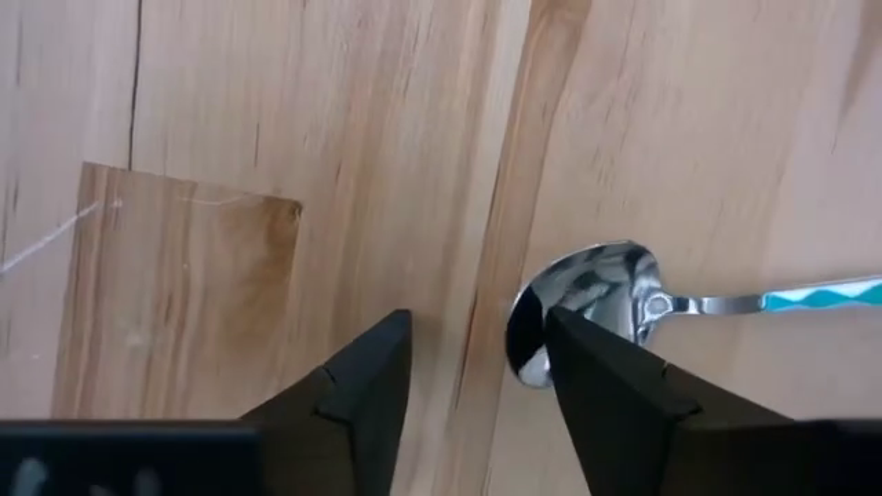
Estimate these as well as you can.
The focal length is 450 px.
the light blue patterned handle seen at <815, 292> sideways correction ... 3.9 in to the right
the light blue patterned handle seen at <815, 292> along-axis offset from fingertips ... 0.8 in
